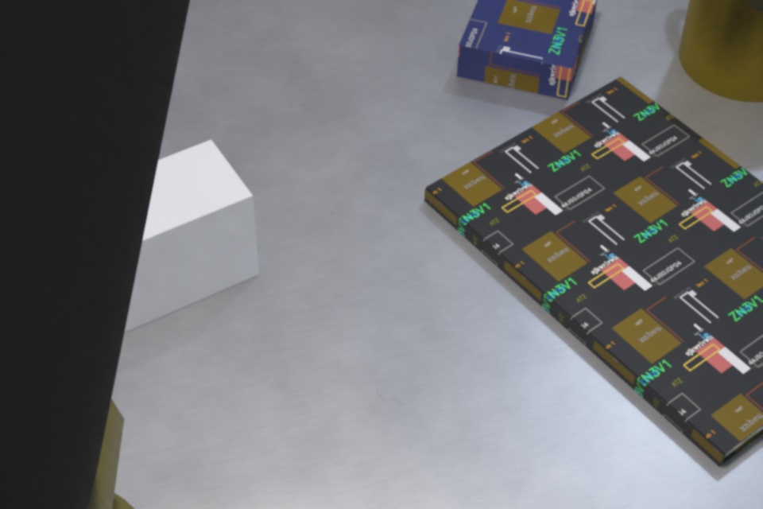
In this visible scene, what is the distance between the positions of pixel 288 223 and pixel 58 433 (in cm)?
35.4

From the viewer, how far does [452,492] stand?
2.406 feet

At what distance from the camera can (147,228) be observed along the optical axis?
76.2cm

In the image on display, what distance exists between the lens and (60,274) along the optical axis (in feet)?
1.470

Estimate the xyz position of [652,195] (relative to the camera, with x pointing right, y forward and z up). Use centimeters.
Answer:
(16.4, 86.1, 3.6)

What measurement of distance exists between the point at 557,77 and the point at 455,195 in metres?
0.123

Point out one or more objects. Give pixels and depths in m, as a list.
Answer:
- box (527,44): 0.927 m

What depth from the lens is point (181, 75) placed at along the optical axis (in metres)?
0.945

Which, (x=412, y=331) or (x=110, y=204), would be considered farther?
(x=412, y=331)

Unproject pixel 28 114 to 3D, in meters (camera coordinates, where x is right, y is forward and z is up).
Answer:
(-0.098, 0.395, 0.039)

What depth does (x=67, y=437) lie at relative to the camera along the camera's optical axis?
1.724 feet

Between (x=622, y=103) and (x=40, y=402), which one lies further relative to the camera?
(x=622, y=103)

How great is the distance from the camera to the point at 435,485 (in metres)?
0.736

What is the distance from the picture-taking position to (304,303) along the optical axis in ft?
2.677

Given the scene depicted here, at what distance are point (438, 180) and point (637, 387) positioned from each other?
0.598 ft

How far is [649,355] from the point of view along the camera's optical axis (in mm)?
779

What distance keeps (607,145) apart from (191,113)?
268 mm

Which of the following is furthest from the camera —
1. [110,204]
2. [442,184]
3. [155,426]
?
[442,184]
